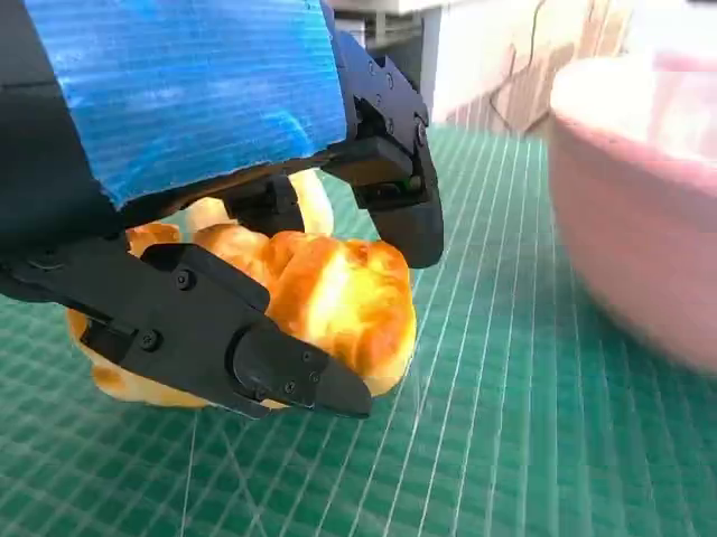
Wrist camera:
Input: between the spot at pixel (x=681, y=63) and the spot at pixel (x=285, y=467) which is further from camera
Output: the spot at pixel (x=681, y=63)
Input: Estimate the distance between the camera and the spot at pixel (x=534, y=338). I need it in inches.
Output: 7.5 in
Input: How far into the scene is the spot at pixel (x=472, y=180), counting from the camera? I need it in inches.
Output: 12.6 in
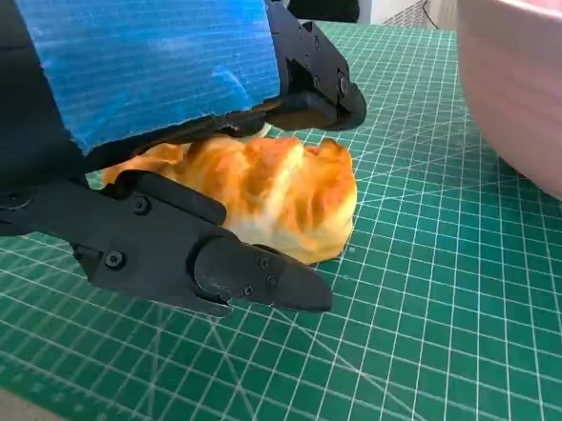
Input: between the spot at pixel (x=382, y=303) and the spot at pixel (x=401, y=4) which is further from camera
Output: the spot at pixel (x=401, y=4)
Input: Estimate the distance between the camera and the spot at pixel (x=2, y=250). I need it in inches.
Output: 7.1 in
Input: How far into the scene is the spot at pixel (x=423, y=125), counting from the camera? I need it in inches.
Output: 9.8 in
